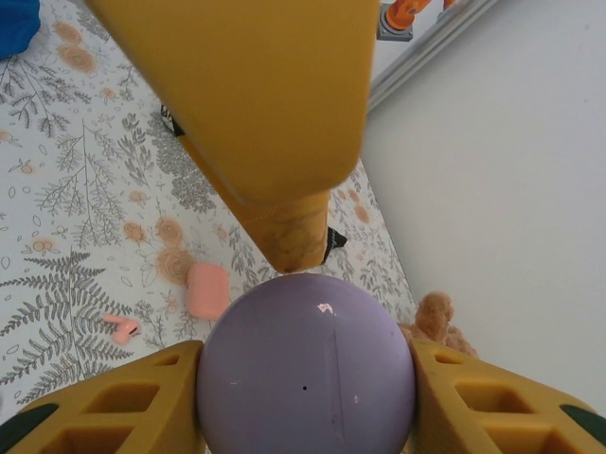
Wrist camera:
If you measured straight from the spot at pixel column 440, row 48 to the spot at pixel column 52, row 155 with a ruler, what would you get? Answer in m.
0.728 m or so.

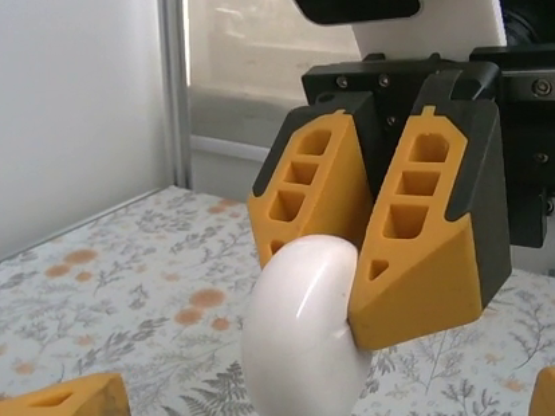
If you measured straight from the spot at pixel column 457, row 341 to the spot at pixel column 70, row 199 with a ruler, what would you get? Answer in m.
0.611 m or so.

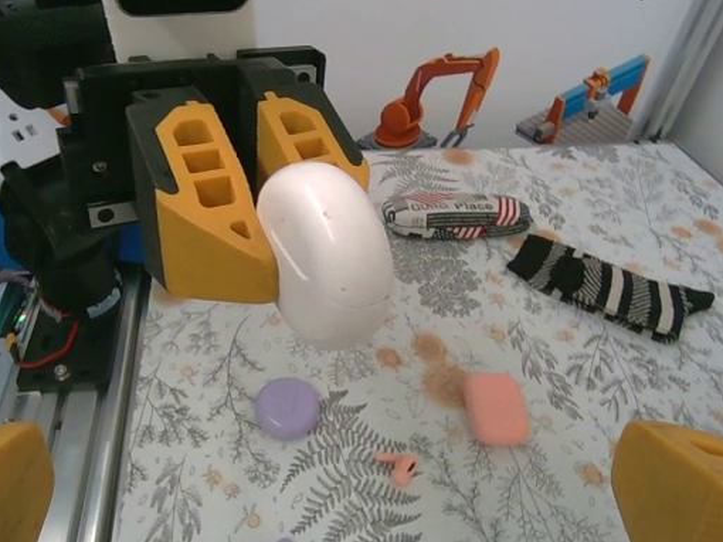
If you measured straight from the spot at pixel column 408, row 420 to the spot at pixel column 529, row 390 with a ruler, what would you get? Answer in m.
0.109 m or so.

